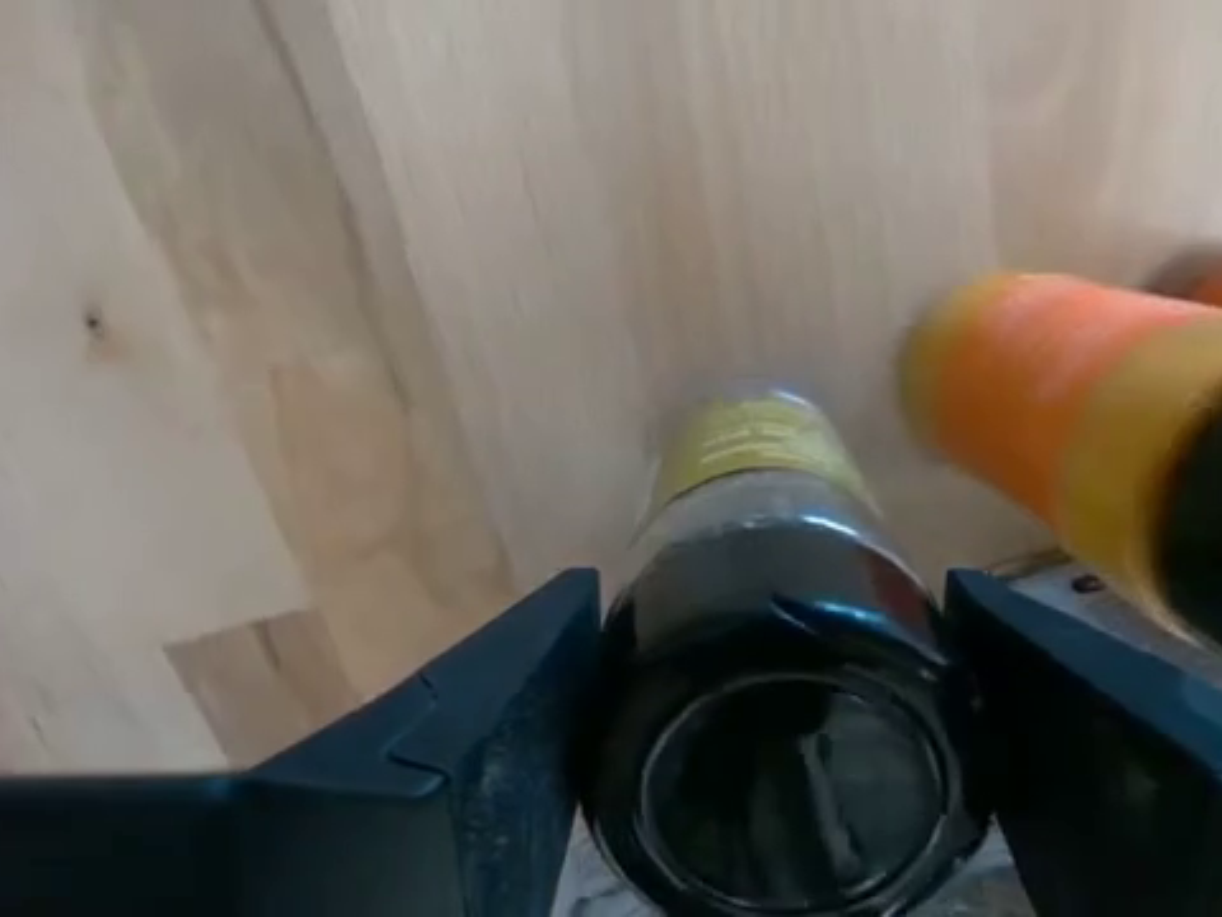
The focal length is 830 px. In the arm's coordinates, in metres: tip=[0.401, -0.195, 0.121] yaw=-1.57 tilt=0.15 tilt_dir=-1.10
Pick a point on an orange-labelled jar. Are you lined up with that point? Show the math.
Orange-labelled jar: pixel (1141, 434)
Going straight down, the gripper lands at: (775, 603)
Offset right in the picture ≈ 0.053 m
Offset up in the picture ≈ 0.020 m
Picture right, in the arm's axes = (cos(yaw), sin(yaw)) = (cos(-1.57), sin(-1.57)) = (0.001, -1.000)
Picture up, in the arm's axes = (-sin(yaw), cos(yaw)) = (1.000, 0.001)
Move = offset right * picture right + offset up * picture up = 0.053 * (0.001, -1.000) + 0.020 * (1.000, 0.001) = (0.020, -0.053) m
New position = tip + move = (0.401, -0.195) + (0.020, -0.053) = (0.421, -0.248) m
Distance to move = sqrt(0.020^2 + (-0.053)^2) = 0.057 m
Lined up (within 0.02 m)? 0.057 >= 0.02, so no
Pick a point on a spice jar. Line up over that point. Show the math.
Spice jar: pixel (772, 742)
Going straight down, the gripper lands at: (775, 603)
Offset right in the picture ≈ -0.008 m
Offset up in the picture ≈ 0.001 m
Picture right, in the arm's axes = (cos(yaw), sin(yaw)) = (cos(-1.57), sin(-1.57)) = (0.001, -1.000)
Picture up, in the arm's axes = (-sin(yaw), cos(yaw)) = (1.000, 0.001)
Move = offset right * picture right + offset up * picture up = -0.008 * (0.001, -1.000) + 0.001 * (1.000, 0.001) = (0.001, 0.008) m
New position = tip + move = (0.401, -0.195) + (0.001, 0.008) = (0.402, -0.187) m
Distance to move = sqrt(0.001^2 + 0.008^2) = 0.008 m
Lined up before moving (within 0.02 m)? 0.008 < 0.02, so yes
